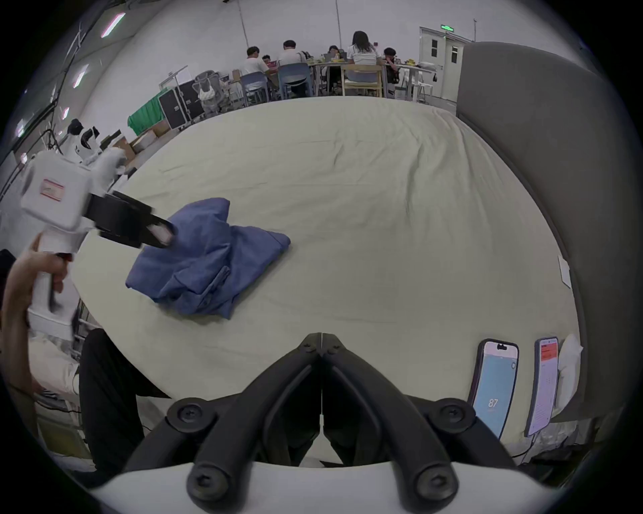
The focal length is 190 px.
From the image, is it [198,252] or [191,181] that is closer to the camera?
[198,252]

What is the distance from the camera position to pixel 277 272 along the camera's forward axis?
267mm

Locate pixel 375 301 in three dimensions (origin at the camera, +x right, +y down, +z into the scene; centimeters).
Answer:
(6.9, 5.5, 23.3)

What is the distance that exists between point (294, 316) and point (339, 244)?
12.4cm

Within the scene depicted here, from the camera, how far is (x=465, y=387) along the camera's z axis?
0.153 meters

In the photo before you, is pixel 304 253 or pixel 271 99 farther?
pixel 271 99

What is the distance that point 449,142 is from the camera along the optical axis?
1.567 ft

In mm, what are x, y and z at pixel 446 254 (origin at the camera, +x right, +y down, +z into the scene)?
(197, -5, 258)

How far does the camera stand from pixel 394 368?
0.606 feet

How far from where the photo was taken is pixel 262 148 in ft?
1.689

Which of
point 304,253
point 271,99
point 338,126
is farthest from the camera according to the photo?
point 271,99

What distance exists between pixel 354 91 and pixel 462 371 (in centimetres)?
353.0

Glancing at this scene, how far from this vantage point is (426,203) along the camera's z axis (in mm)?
320

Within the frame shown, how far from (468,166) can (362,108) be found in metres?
0.582

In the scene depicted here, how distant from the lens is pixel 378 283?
24.5 centimetres

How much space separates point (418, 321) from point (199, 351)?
0.294 m

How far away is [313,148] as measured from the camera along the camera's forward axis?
47.0cm

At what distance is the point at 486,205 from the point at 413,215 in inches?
8.25

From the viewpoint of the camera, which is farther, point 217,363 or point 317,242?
point 317,242

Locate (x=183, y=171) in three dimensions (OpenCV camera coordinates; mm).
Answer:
(-503, -315, 532)

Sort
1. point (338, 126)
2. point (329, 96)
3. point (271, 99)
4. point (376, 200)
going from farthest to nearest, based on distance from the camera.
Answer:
1. point (271, 99)
2. point (329, 96)
3. point (338, 126)
4. point (376, 200)

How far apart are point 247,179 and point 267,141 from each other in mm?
229

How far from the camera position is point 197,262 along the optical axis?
0.728 ft
